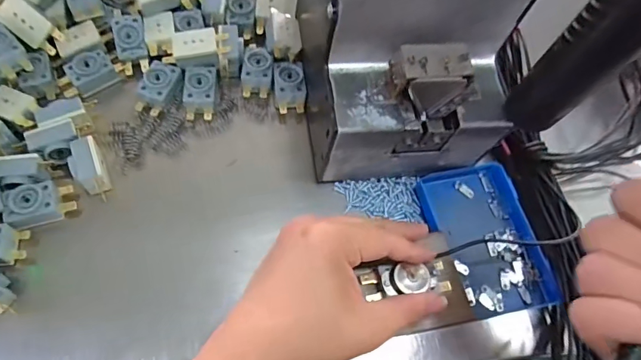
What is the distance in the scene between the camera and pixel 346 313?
0.240 meters

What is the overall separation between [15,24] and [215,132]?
0.186m

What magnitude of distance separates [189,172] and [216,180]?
0.94 inches

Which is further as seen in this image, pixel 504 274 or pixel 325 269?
pixel 504 274

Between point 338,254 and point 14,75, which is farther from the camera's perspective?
point 14,75

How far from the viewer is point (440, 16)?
292 millimetres

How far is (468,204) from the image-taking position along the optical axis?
35.5 centimetres

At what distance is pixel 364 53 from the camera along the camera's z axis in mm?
304

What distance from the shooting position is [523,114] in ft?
0.932

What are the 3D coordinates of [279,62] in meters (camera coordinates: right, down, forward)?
(-0.039, -0.103, 0.377)

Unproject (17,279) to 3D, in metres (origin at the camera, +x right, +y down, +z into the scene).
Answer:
(-0.221, 0.072, 0.278)

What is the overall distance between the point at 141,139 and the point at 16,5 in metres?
0.150

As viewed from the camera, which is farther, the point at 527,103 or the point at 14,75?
the point at 14,75

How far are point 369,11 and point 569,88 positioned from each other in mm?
122

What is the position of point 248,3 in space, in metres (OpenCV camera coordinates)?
(-0.070, -0.166, 0.403)

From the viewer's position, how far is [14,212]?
0.917ft

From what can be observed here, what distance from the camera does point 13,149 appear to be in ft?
0.987

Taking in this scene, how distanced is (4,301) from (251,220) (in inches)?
7.56

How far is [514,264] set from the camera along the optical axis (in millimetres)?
334

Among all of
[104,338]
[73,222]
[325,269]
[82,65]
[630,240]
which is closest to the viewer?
[630,240]

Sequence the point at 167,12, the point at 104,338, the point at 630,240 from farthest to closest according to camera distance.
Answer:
the point at 167,12
the point at 104,338
the point at 630,240

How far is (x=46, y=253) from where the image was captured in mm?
289

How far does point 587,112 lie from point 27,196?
1.690 feet
